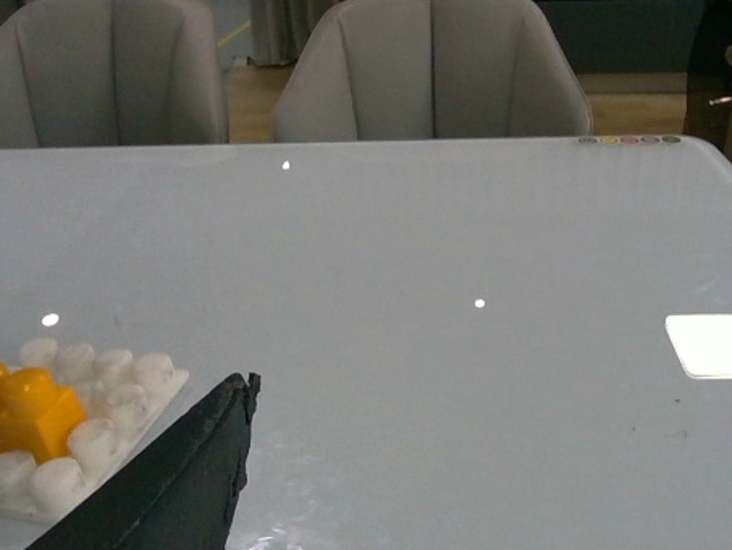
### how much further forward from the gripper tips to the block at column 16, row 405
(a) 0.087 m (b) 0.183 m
(b)

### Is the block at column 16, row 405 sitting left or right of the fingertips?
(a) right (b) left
(b)

